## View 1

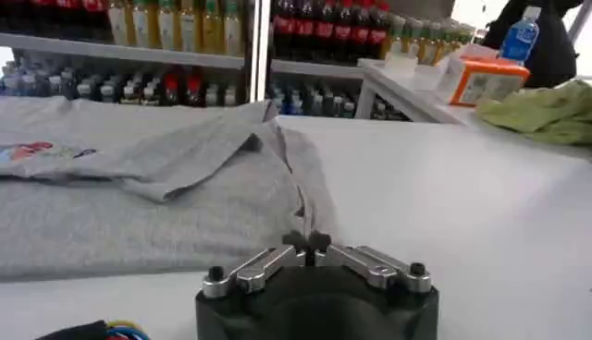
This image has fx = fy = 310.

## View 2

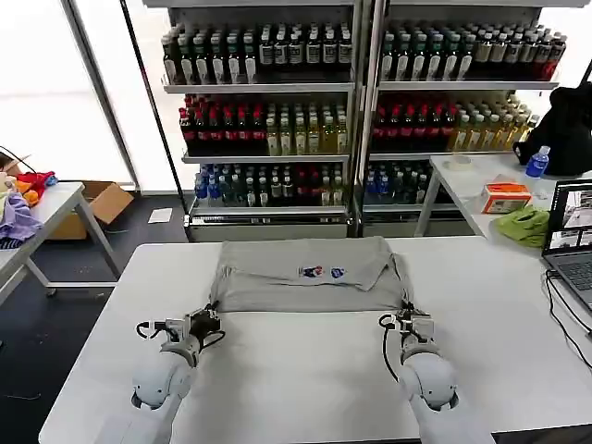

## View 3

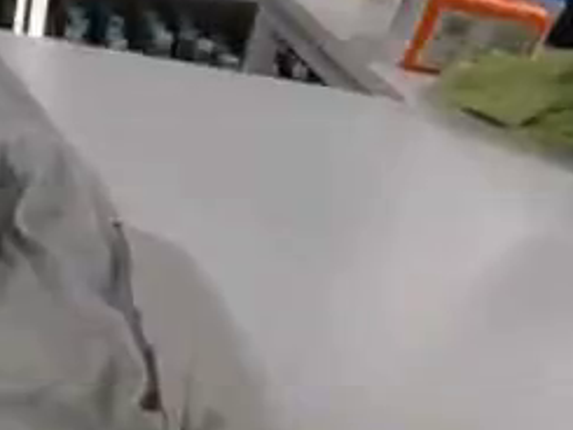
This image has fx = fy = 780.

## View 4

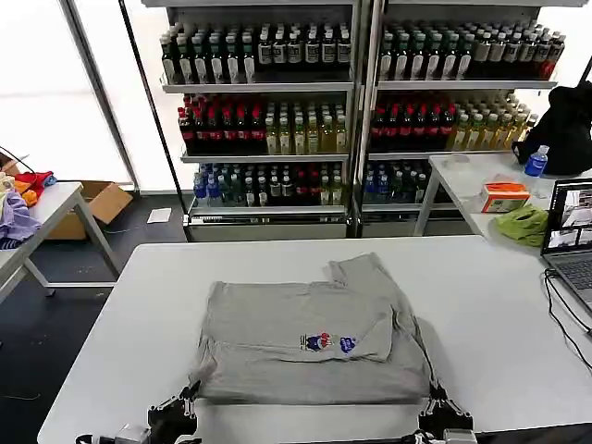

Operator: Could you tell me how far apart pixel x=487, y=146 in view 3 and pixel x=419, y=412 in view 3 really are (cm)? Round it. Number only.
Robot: 44
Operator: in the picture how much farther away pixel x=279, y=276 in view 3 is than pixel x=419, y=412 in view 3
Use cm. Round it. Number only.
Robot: 7
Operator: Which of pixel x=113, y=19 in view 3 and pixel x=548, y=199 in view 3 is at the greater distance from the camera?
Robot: pixel x=113, y=19 in view 3
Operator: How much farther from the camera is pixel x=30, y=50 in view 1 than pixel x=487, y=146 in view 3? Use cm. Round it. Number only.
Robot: 24
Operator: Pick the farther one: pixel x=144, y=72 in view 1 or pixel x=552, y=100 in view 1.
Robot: pixel x=144, y=72 in view 1
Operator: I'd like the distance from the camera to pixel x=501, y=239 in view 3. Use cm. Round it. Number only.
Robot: 56
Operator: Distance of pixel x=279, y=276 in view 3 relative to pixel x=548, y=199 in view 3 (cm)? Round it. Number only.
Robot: 33
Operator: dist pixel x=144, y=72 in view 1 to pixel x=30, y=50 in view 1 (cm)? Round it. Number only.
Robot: 34
